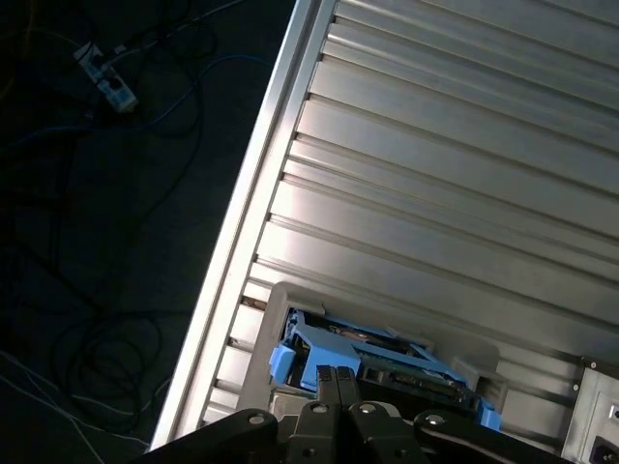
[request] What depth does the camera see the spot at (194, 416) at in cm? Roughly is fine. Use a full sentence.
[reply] From the lens, the spot at (194, 416) is about 35 cm away.
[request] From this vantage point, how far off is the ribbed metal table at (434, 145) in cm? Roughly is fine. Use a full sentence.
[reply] The photo places the ribbed metal table at (434, 145) at a depth of 36 cm.
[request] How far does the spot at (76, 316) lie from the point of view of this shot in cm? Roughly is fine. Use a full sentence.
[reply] From the viewpoint of this photo, the spot at (76, 316) is 115 cm away.
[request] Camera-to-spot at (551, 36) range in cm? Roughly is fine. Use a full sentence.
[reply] The spot at (551, 36) sits 37 cm from the camera.
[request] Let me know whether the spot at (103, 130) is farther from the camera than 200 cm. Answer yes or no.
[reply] no
